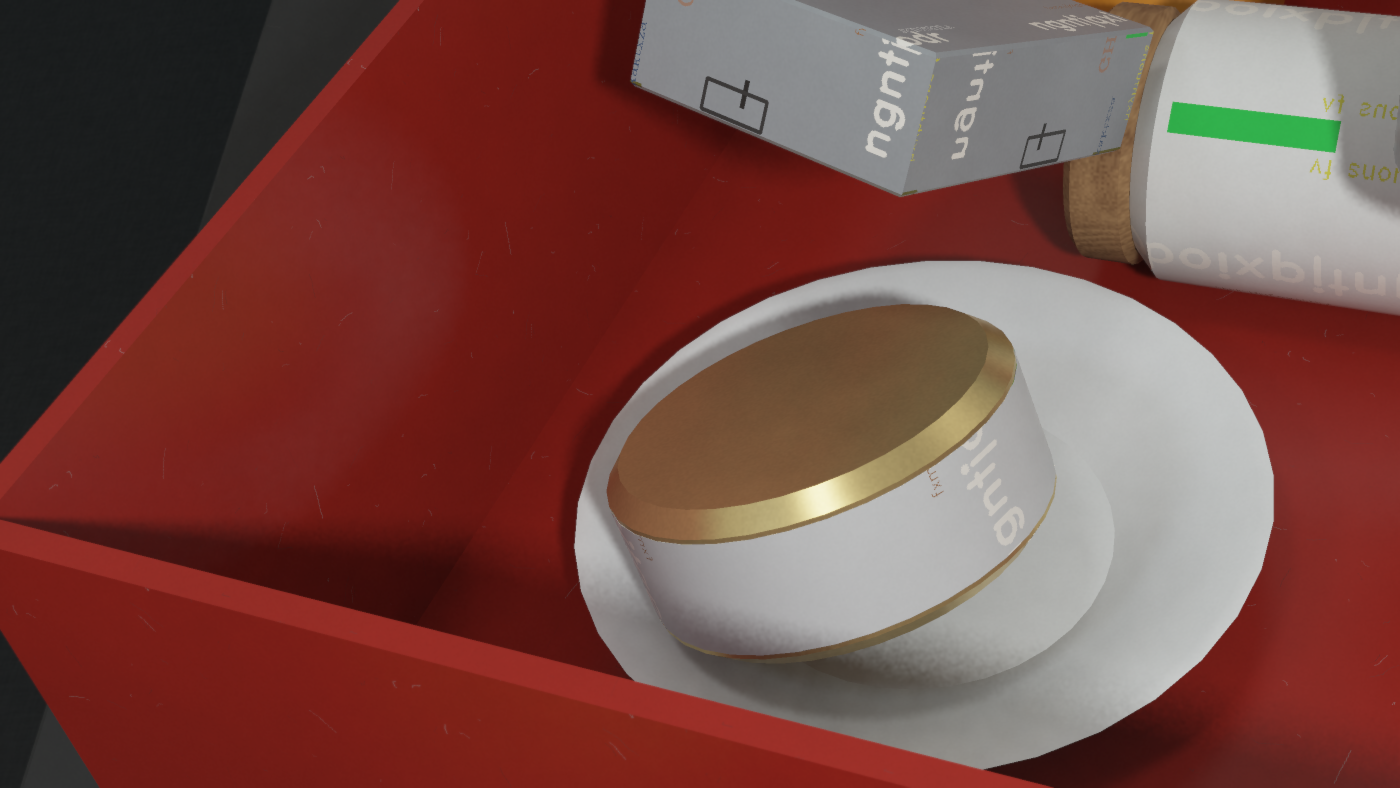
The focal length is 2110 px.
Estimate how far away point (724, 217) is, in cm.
54.1
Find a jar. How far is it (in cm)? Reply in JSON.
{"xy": [1254, 156], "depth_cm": 44.3}
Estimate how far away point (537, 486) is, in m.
0.483
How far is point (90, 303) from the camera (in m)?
1.759
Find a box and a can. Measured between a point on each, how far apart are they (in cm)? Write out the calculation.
Box: at (902, 81), depth ≈ 38.5 cm
Can: at (834, 484), depth ≈ 37.7 cm
Offset in the image plane ≈ 7.4 cm
Depth offset = 38.5 - 37.7 = 0.8 cm
Total distance = sqrt(offset in the image plane^2 + depth offset^2) = sqrt(7.4^2 + 0.8^2) = 7.4 cm
